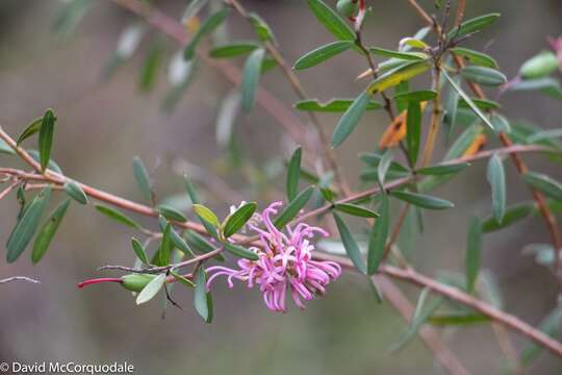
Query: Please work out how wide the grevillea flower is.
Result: 3.0cm.
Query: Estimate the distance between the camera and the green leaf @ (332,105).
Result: 26.5cm.
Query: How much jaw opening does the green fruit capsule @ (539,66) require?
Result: 0.7cm.
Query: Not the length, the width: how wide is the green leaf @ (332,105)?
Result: 0.3cm.
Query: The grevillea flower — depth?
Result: 22.6cm.
